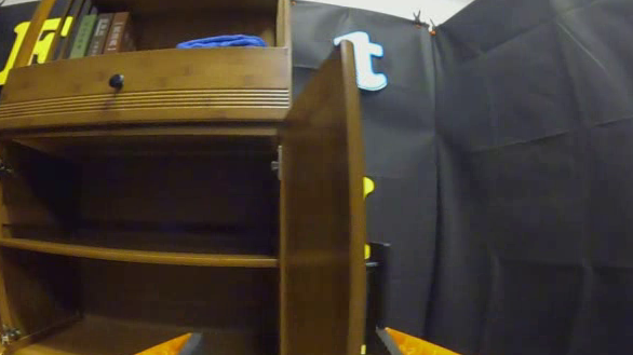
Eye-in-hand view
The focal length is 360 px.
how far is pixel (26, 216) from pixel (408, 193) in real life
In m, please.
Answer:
1.158 meters.
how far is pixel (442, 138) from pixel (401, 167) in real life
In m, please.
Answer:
0.224 meters.
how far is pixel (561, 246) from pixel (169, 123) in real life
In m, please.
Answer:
0.953 meters.
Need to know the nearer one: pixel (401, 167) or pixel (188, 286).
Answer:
Pixel (188, 286).
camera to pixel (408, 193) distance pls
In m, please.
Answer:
1.223 meters.
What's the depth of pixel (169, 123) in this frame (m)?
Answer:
0.501 meters.
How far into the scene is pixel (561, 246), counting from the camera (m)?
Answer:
0.729 meters.
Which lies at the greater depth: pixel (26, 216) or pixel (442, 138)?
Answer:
Pixel (442, 138).
